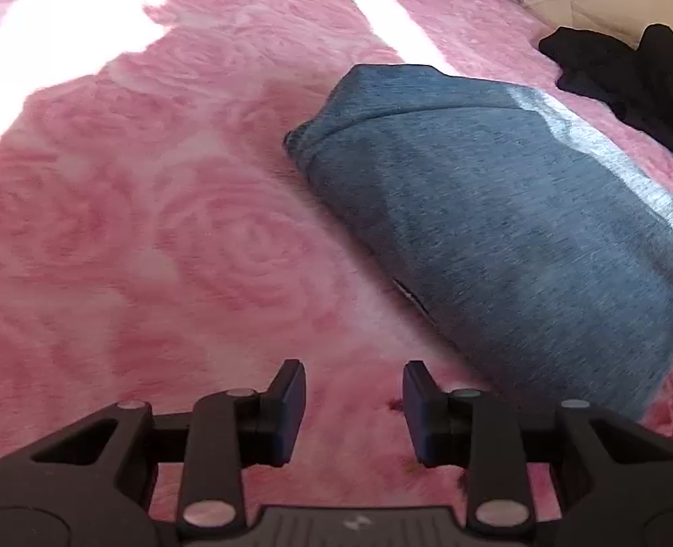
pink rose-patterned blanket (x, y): (65, 199)
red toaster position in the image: Red toaster not found
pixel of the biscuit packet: Not in the image
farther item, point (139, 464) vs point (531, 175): Point (531, 175)
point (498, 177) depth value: 24.4 cm
